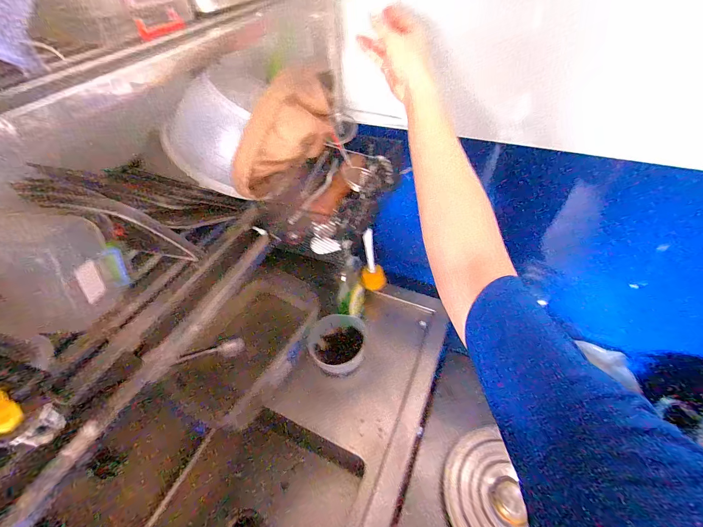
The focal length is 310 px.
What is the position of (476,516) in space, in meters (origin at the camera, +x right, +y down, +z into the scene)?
(0.350, 0.710, 0.861)

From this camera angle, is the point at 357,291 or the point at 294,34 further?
the point at 357,291

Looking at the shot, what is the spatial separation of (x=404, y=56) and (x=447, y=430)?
39.10 inches

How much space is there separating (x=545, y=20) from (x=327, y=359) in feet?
2.547

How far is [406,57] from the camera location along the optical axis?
14.73 inches

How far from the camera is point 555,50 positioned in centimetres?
41.6

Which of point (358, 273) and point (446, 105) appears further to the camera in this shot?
point (358, 273)

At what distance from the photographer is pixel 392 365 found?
84.0 centimetres

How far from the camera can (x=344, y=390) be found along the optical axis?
2.586 feet

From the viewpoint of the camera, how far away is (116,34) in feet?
1.099

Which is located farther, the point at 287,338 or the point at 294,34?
the point at 287,338

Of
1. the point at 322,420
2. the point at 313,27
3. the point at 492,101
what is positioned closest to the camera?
the point at 313,27

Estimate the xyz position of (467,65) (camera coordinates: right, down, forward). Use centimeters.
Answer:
(21.3, -36.4, 56.3)

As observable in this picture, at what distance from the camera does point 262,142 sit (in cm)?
34.4

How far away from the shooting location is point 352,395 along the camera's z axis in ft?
2.565

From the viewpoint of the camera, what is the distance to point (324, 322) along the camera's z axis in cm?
83.7

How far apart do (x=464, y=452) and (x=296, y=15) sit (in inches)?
45.04

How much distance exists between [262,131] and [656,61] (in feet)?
1.314

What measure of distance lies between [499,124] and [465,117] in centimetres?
8.0

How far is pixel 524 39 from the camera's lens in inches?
17.85

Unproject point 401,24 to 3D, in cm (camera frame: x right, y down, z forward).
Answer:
(6.6, -31.5, 40.4)

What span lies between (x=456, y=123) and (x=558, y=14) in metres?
0.277

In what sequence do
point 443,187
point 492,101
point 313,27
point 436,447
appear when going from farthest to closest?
point 436,447 → point 492,101 → point 313,27 → point 443,187
